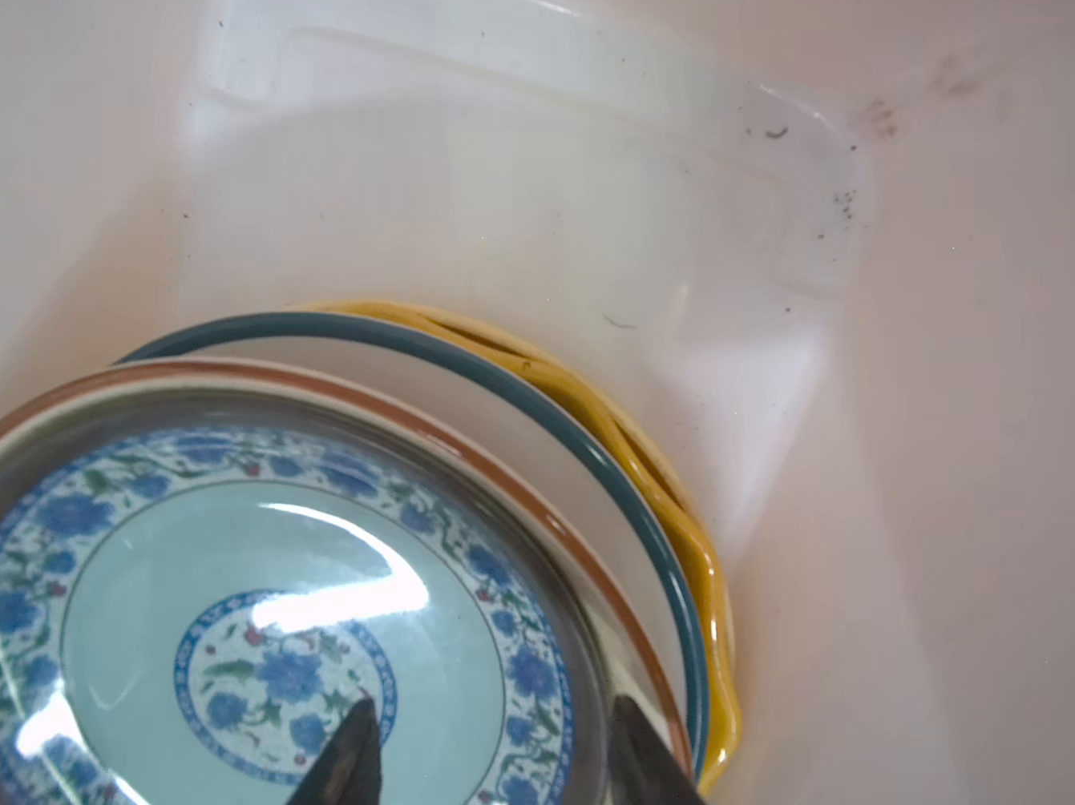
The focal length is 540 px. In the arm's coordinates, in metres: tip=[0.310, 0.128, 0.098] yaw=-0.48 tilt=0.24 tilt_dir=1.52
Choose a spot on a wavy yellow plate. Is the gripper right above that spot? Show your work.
Wavy yellow plate: at (699, 569)
Spot straight below the gripper: (500, 650)
Offset right in the picture ~ 0.047 m
Offset up in the picture ~ 0.007 m
Picture right, in the arm's axes = (cos(yaw), sin(yaw)) = (cos(-0.48), sin(-0.48)) = (0.887, -0.462)
Picture up, in the arm's axes = (-sin(yaw), cos(yaw)) = (0.462, 0.887)
Move = offset right * picture right + offset up * picture up = 0.047 * (0.887, -0.462) + 0.007 * (0.462, 0.887) = (0.045, -0.016) m
Target = tip + move = (0.310, 0.128) + (0.045, -0.016) = (0.355, 0.112) m
Distance to move = sqrt(0.045**2 + (-0.016)**2) = 0.048 m
Lined up (within 0.02 m)? 0.048 >= 0.02, so no
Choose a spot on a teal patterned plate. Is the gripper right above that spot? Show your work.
Teal patterned plate: at (217, 617)
Spot straight below the gripper: (500, 650)
Offset right in the picture ~ -0.067 m
Offset up in the picture ~ 0.000 m
Picture right, in the arm's axes = (cos(yaw), sin(yaw)) = (cos(-0.48), sin(-0.48)) = (0.887, -0.462)
Picture up, in the arm's axes = (-sin(yaw), cos(yaw)) = (0.462, 0.887)
Move = offset right * picture right + offset up * picture up = -0.067 * (0.887, -0.462) + 0.000 * (0.462, 0.887) = (-0.059, 0.031) m
Target = tip + move = (0.310, 0.128) + (-0.059, 0.031) = (0.251, 0.159) m
Distance to move = sqrt((-0.059)**2 + 0.031**2) = 0.067 m
Lined up (within 0.02 m)? 0.067 >= 0.02, so no
